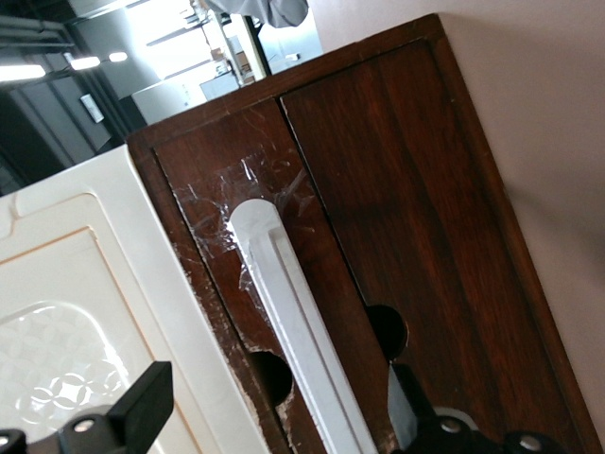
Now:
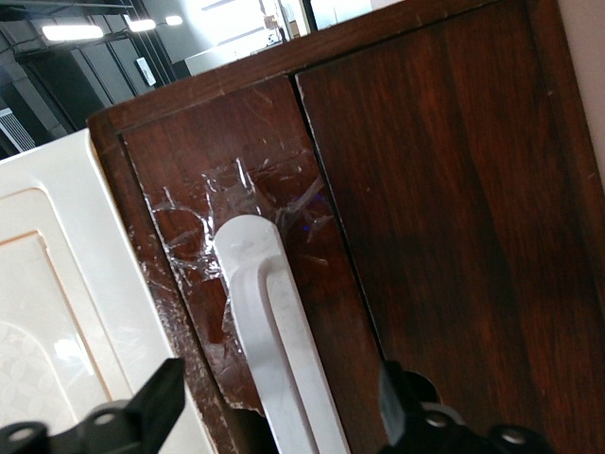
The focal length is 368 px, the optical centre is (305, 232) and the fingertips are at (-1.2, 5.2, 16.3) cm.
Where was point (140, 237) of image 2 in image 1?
[171, 224]
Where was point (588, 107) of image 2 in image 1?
[477, 108]
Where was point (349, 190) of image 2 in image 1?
[325, 176]
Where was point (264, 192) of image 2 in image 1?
[264, 182]
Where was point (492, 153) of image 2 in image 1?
[420, 143]
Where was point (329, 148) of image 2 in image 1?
[308, 147]
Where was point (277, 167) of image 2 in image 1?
[272, 163]
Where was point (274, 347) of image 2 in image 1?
[287, 288]
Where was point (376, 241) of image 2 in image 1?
[348, 211]
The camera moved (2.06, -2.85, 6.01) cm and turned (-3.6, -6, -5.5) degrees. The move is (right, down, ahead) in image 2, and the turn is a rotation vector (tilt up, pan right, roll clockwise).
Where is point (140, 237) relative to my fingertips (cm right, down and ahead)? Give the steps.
Same point in image 1: (171, 224)
Lens distortion: small
Without the rotation = (171, 224) rotated by (3.6, 6, 5.5) degrees = (215, 191)
Disparity in x = 215 - 140 = 75 px
Pixels from centre = 215 - 305 = -90 px
Depth = (focal length * move right - pixels from centre * move ahead) / disparity = (368 * 2.06 - (-90) * 6.01) / 75 = (758.08 - (-540.9)) / 75 = 1298.98 / 75 = 17.3 cm
Right of the camera = (x - centre x) * depth / focal length = (140 - 305) * 17.3 / 368 = -7.8 cm
Down from the camera = (y - centre y) * depth / focal length = (237 - 232) * 17.3 / 368 = 0.2 cm
From the fingertips = (right, down, depth) - fingertips = (-7.8, 0.2, 17.3) - (-1.2, 5.2, 16.3) = (-6.6, -5.0, 1.0) cm
Is that point where the fingertips would close? no
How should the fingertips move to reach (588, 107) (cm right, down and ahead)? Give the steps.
Same point in image 1: (477, 108)
Lens distortion: small
Without the rotation = (477, 108) rotated by (3.6, 6, 5.5) degrees = (545, 94)
Disparity in x = 545 - 588 = -43 px
Pixels from centre = 545 - 305 = 240 px
Depth = (focal length * move right - pixels from centre * move ahead) / disparity = (368 * 2.06 - 240 * 6.01) / (-43) = (758.08 - 1442.4) / (-43) = -684.32 / (-43) = 15.9 cm
Right of the camera = (x - centre x) * depth / focal length = (588 - 305) * 15.9 / 368 = 12.2 cm
Down from the camera = (y - centre y) * depth / focal length = (107 - 232) * 15.9 / 368 = -5.4 cm
From the fingertips = (right, down, depth) - fingertips = (12.2, -5.4, 15.9) - (-1.2, 5.2, 16.3) = (13.4, -10.6, -0.4) cm
Is that point where the fingertips would close? no
